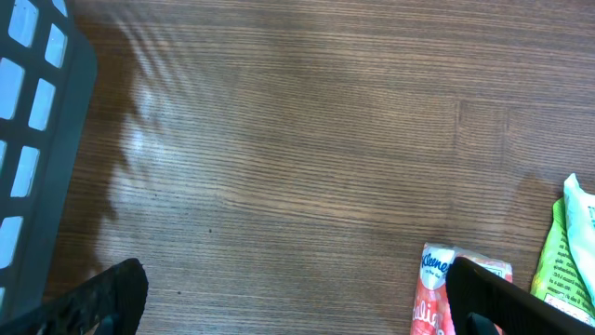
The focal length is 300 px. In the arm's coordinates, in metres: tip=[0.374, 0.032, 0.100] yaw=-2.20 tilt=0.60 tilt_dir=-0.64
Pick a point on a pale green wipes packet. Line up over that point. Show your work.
Pale green wipes packet: pixel (559, 288)
Going straight down, the gripper lands at: (294, 241)
Error right in the image ≈ 0.169 m
Error up in the image ≈ -0.027 m
Image right, in the arm's axes = (cos(yaw), sin(yaw)) = (cos(-2.20), sin(-2.20)) = (-0.589, -0.808)
Image up, in the arm's axes = (-sin(yaw), cos(yaw)) = (0.808, -0.589)
Move = error right × image right + error up × image up = 0.169 × (-0.589, -0.808) + (-0.027) × (0.808, -0.589) = (-0.121, -0.121) m
Goal = tip + move = (0.374, 0.032) + (-0.121, -0.121) = (0.253, -0.089) m
Length of the move = √((-0.121)² + (-0.121)²) = 0.171 m
Lined up before moving (within 0.02 m)? 0.171 ≥ 0.02, so no
